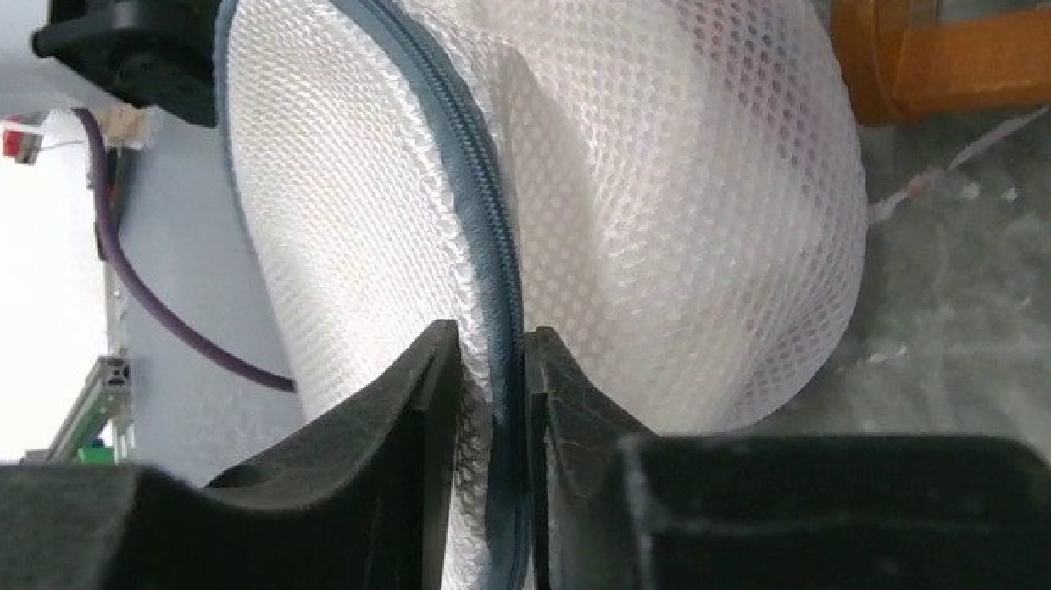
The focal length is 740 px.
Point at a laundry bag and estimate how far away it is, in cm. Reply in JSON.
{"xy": [541, 134], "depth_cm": 14.4}
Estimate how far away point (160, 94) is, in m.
0.359
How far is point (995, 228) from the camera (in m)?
0.183
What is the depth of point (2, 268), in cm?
227.1
